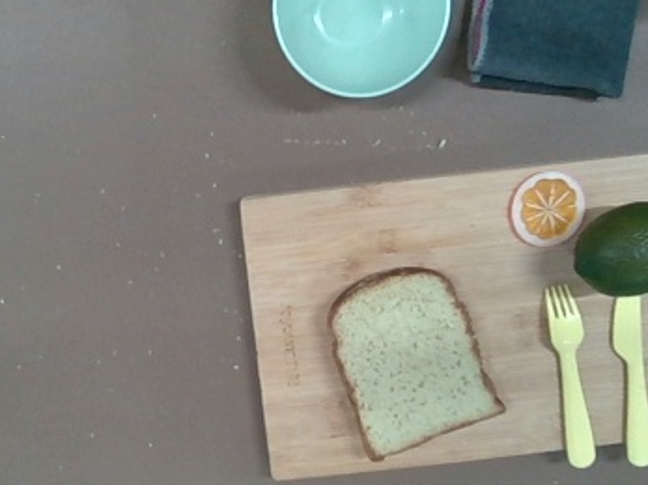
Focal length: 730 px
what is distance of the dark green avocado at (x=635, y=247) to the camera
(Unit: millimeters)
529 millimetres
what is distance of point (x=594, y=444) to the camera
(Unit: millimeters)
623 millimetres
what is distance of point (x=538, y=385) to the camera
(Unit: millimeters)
609 millimetres
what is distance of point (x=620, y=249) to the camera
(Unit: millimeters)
532 millimetres
